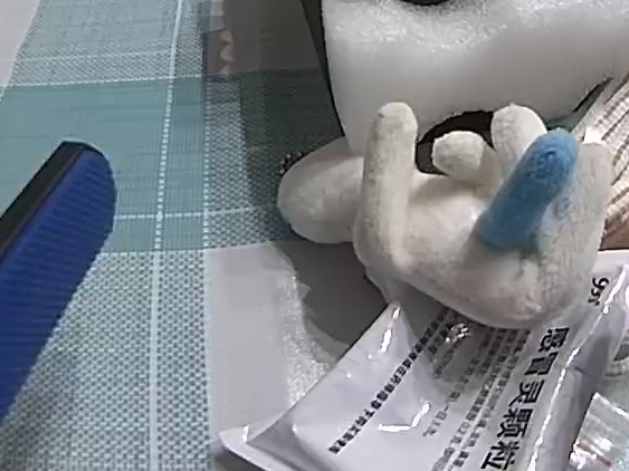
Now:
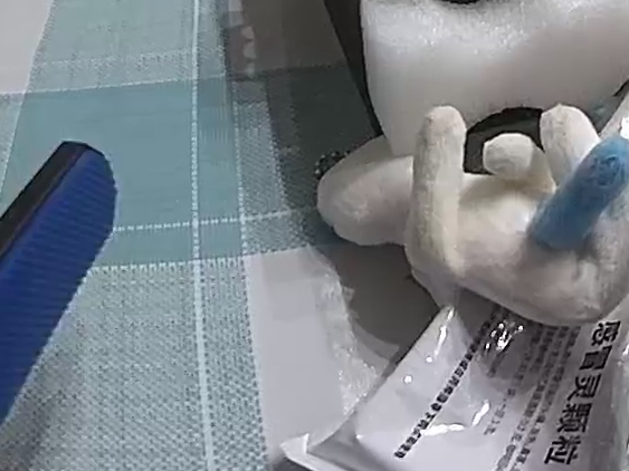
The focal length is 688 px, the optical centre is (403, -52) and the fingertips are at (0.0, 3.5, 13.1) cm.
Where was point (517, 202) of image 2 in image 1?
[466, 201]
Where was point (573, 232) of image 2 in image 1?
[515, 230]
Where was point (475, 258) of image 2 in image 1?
[420, 254]
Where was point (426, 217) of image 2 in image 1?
[373, 211]
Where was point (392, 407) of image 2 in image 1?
[331, 402]
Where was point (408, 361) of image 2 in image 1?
[351, 356]
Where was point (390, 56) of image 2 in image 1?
[347, 52]
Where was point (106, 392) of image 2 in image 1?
[58, 373]
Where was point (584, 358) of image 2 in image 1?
[530, 364]
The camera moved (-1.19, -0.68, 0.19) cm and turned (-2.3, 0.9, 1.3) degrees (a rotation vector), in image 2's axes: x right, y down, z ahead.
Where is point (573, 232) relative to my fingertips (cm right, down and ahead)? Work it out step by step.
Match in image 1: (515, 230)
Lens distortion: too large to triangulate
Estimated depth ≈ 11.7 cm
Right of the camera ≈ 3.1 cm
Down from the camera ≈ 5.3 cm
Offset = (right, down, depth) - fingertips = (3.1, 5.3, 11.7) - (0.0, 3.5, 13.1) = (3.1, 1.8, -1.4) cm
Would closing now pinch that exact spot? maybe
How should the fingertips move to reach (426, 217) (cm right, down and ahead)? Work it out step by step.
Match in image 1: (373, 211)
Lens distortion: noticeable, but triangulation still works here
With the camera's turn undone = (373, 211) rotated by (2.3, -0.9, -1.3) degrees = (368, 181)
Shift in x = 368 - 426 = -58 px
Pixels from centre = 368 - 403 = -35 px
Depth = (focal length * move right - pixels from centre * move ahead) / shift = (688 * (-1.19) - (-35) * 0.19) / (-58) = (-818.72 - (-6.65)) / (-58) = -812.07 / (-58) = 14.0 cm
Right of the camera ≈ 0.5 cm
Down from the camera ≈ 5.8 cm
Offset = (right, down, depth) - fingertips = (0.5, 5.8, 14.0) - (0.0, 3.5, 13.1) = (0.5, 2.3, 0.9) cm
Would closing now pinch that exact spot? no
